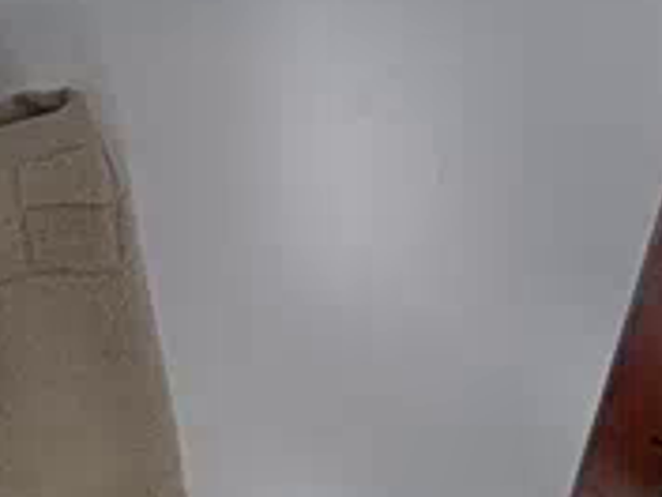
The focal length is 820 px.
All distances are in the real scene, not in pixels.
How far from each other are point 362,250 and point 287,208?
5.9 centimetres

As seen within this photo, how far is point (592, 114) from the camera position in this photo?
468 mm

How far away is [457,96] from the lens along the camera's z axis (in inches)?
15.27

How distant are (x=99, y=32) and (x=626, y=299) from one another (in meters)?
0.468

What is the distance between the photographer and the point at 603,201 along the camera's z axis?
0.522 meters

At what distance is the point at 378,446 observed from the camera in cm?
49.9

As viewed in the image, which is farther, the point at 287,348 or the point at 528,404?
the point at 528,404

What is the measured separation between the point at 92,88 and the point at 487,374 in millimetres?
352

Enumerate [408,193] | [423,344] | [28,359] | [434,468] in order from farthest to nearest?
[434,468], [423,344], [408,193], [28,359]

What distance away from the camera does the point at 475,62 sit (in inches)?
15.15

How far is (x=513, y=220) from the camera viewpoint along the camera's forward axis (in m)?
0.470

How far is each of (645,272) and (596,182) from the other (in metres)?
2.271

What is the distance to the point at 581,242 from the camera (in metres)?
0.530

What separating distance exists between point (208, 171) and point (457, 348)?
9.33 inches

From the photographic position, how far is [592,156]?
19.21 inches

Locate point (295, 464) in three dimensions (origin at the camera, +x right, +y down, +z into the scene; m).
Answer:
(-0.021, 0.122, 0.456)

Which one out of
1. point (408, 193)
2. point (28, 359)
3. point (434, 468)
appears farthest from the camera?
point (434, 468)

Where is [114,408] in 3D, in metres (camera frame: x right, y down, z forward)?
(-0.093, 0.069, 0.342)

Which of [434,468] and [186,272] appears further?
[434,468]

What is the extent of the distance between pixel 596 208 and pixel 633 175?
3.3cm

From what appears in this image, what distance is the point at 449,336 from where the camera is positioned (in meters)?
0.487

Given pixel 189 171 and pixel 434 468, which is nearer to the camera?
pixel 189 171

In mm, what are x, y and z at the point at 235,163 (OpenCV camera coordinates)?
(-39, -34, 324)
